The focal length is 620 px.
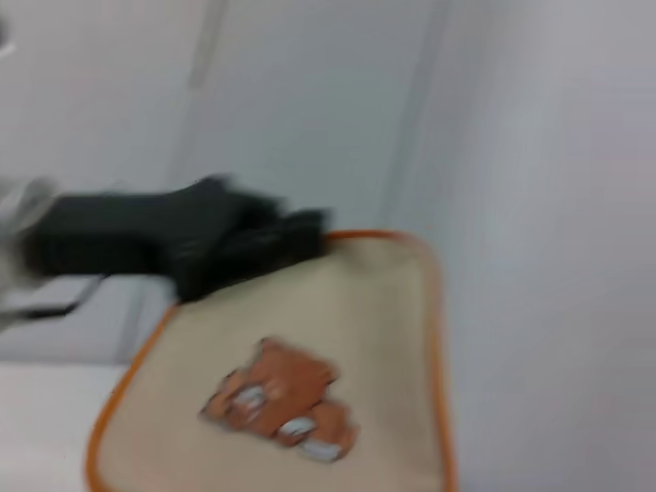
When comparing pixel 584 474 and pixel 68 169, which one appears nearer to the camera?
pixel 584 474

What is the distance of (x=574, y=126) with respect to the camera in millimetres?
650

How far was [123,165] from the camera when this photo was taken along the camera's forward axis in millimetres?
878

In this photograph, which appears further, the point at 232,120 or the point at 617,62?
the point at 232,120

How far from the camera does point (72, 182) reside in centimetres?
87.8

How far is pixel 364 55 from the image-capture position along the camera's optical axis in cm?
82.8

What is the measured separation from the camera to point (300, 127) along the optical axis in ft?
2.765

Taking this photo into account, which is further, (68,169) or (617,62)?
(68,169)

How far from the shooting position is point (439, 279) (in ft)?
2.566

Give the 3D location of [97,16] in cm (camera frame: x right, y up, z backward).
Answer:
(-32.3, 31.4, -85.4)

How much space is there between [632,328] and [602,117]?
8.24 inches

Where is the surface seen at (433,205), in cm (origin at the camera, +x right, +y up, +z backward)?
(12.7, 5.5, -80.4)

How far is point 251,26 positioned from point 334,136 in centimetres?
18.7

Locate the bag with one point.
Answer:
(349, 319)

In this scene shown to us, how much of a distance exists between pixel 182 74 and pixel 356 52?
24.1 cm

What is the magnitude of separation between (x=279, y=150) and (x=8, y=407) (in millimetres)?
450

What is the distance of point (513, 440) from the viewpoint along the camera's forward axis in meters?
0.684

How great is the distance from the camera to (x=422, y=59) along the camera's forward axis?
32.08 inches
